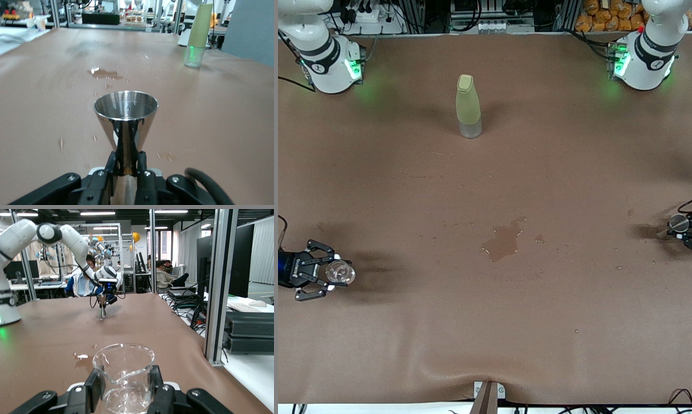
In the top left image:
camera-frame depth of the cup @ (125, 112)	141 millimetres
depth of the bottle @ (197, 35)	643 millimetres
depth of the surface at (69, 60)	671 millimetres
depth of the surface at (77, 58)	710 millimetres
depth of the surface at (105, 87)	475 millimetres
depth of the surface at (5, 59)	634 millimetres
